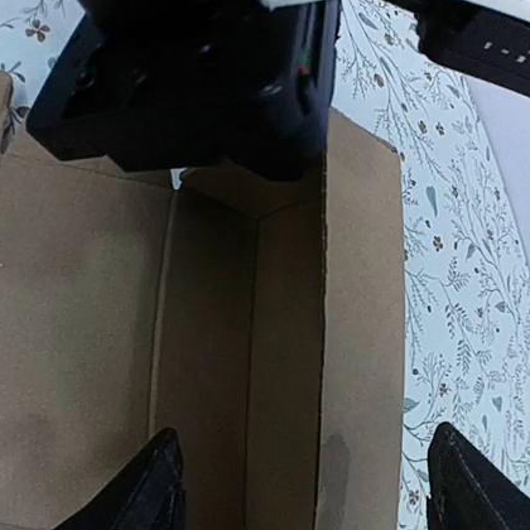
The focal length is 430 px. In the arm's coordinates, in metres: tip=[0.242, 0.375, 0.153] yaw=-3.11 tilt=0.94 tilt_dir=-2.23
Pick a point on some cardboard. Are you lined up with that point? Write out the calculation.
Cardboard: pixel (86, 306)
Going straight down, the gripper lands at: (125, 386)
Error right in the image ≈ -0.021 m
Error up in the image ≈ 0.040 m
Image right, in the arm's axes = (cos(yaw), sin(yaw)) = (cos(-3.11), sin(-3.11)) = (-1.000, -0.032)
Image up, in the arm's axes = (-sin(yaw), cos(yaw)) = (0.032, -1.000)
Move = error right × image right + error up × image up = -0.021 × (-1.000, -0.032) + 0.040 × (0.032, -1.000) = (0.022, -0.039) m
New position = tip + move = (0.242, 0.375) + (0.022, -0.039) = (0.264, 0.336) m
Distance to move = √(0.022² + (-0.039)²) = 0.045 m
Lined up (within 0.02 m)? 0.045 ≥ 0.02, so no
